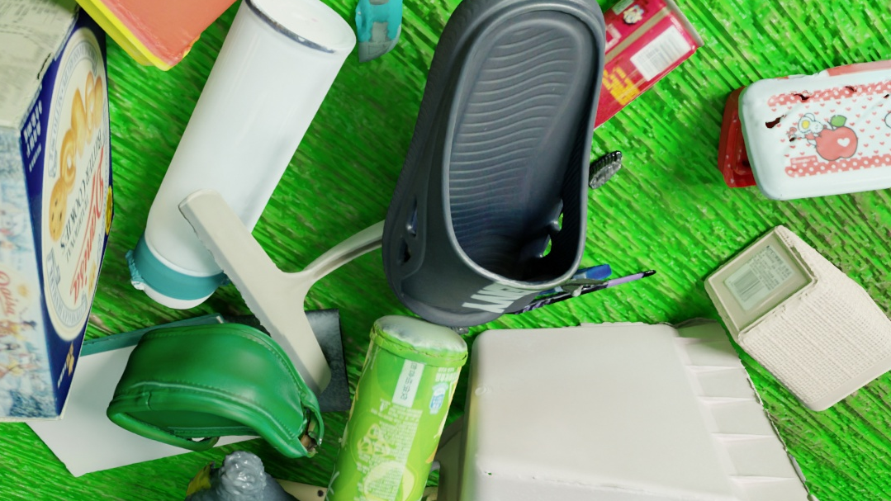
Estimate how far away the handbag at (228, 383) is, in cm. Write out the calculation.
Endpoints: (106, 410), (323, 425)
Real size ≈ 15.6 cm
Size in the image = √((323 − 106)² + (425 − 410)²) = 218 px
Focal length ≈ 760 px
Depth = focal length × real size / size in the image = 760 × 15.6 / 218 = 54.4 cm
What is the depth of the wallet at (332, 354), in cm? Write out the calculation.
Endpoints: (224, 320), (340, 320)
Real size ≈ 9.6 cm
Size in the image = 340 − 224 = 116 px
Depth = focal length × real size / size in the image = 760 × 9.6 / 116 = 62.9 cm
